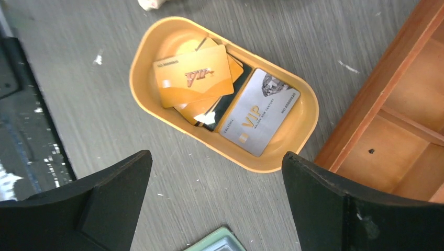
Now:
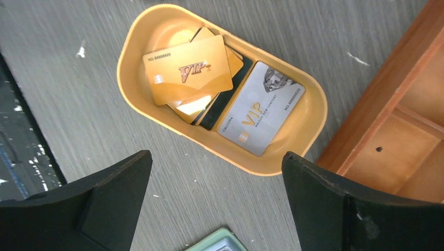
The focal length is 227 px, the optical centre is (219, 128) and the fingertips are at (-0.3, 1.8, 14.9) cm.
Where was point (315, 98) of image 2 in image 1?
[309, 101]
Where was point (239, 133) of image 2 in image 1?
[239, 134]
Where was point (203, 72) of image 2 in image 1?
[207, 78]
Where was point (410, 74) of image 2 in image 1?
[392, 78]
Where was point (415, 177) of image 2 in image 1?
[407, 178]
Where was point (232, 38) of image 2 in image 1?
[233, 47]
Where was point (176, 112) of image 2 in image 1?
[182, 114]
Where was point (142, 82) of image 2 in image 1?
[152, 86]
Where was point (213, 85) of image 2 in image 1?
[215, 90]
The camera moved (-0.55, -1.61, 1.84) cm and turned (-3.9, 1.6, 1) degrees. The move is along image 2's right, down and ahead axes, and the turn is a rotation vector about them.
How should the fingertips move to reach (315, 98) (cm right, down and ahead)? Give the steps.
Same point in image 1: (309, 101)
Lens distortion: small
With the camera's turn undone = (309, 101) rotated by (3.9, -1.6, -1) degrees = (302, 84)
Parallax in y = 84 − 98 = -14 px
Pixels from centre = 84 − 128 = -44 px
Depth = (focal length × move down − pixels from centre × move ahead) ÷ parallax = (227 × (-1.61) − (-44) × 1.84) ÷ (-14) = (-365.47 − (-80.96)) ÷ (-14) = -284.51 ÷ (-14) = 20.3 cm
Right of the camera = (x − centre x) × depth ÷ focal length = (315 − 219) × 20.3 ÷ 227 = 8.6 cm
Down from the camera = (y − centre y) × depth ÷ focal length = (98 − 128) × 20.3 ÷ 227 = -2.7 cm
From the fingertips = (right, down, depth) − fingertips = (8.6, -2.7, 20.3) − (-0.3, 1.8, 14.9) = (8.9, -4.5, 5.4) cm
Between the fingers? no
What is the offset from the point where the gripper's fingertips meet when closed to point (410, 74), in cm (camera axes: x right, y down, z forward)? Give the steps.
Same point in image 1: (392, 78)
Lens distortion: small
With the camera's turn undone = (392, 78) rotated by (3.9, -1.6, -1) degrees = (384, 60)
Parallax in x = 384 − 410 = -26 px
Pixels from centre = 384 − 219 = 165 px
Depth = (focal length × move right − pixels from centre × move ahead) ÷ parallax = (227 × (-0.55) − 165 × 1.84) ÷ (-26) = (-124.85 − 303.6) ÷ (-26) = -428.45 ÷ (-26) = 16.5 cm
Right of the camera ≈ 14.1 cm
Down from the camera ≈ -4.0 cm
From the fingertips = (right, down, depth) − fingertips = (14.1, -4.0, 16.5) − (-0.3, 1.8, 14.9) = (14.4, -5.8, 1.6) cm
Between the fingers? no
